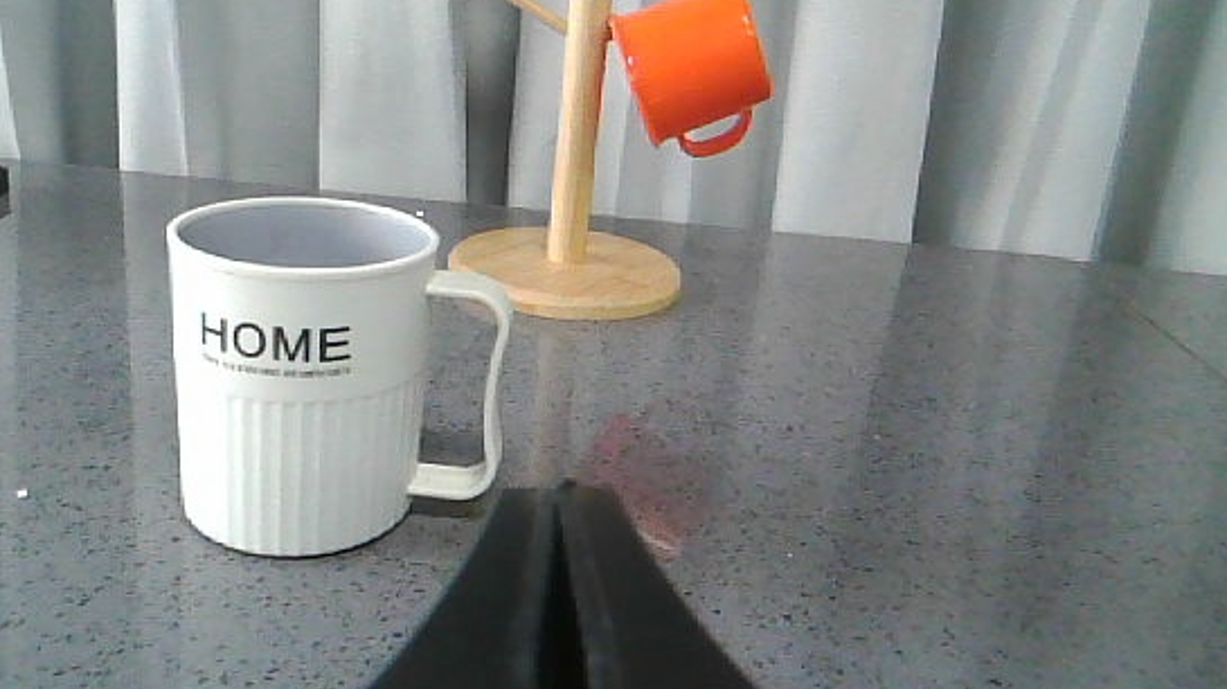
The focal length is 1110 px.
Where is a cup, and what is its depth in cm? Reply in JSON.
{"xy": [305, 377], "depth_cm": 32.2}
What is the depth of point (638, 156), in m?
0.752
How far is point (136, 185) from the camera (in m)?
0.732
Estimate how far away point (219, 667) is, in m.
0.299
